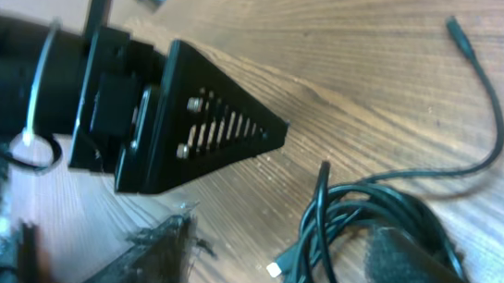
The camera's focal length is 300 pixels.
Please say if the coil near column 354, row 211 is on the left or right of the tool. right
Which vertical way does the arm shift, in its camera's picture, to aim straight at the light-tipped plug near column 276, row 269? down
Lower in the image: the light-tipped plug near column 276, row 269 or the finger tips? the light-tipped plug near column 276, row 269
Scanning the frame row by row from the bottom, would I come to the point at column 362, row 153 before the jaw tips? no
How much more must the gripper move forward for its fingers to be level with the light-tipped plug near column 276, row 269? approx. 0.079 m
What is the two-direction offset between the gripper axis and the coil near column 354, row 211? 0.044 m to the right, 0.056 m down
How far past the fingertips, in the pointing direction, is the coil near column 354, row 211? approx. 0.074 m
